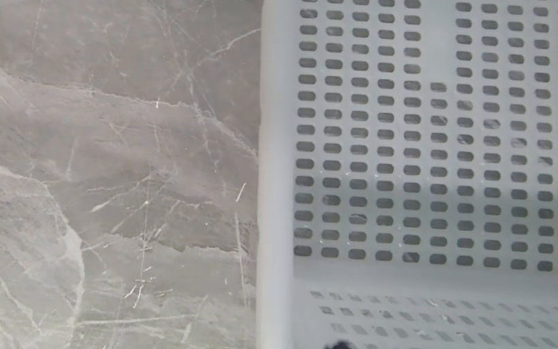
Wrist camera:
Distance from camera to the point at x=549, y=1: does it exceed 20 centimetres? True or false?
true
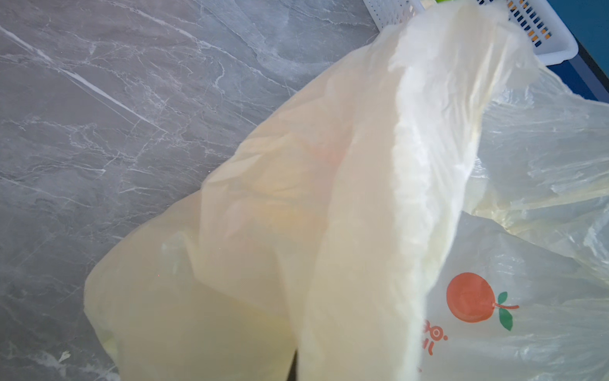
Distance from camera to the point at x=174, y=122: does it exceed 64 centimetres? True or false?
false
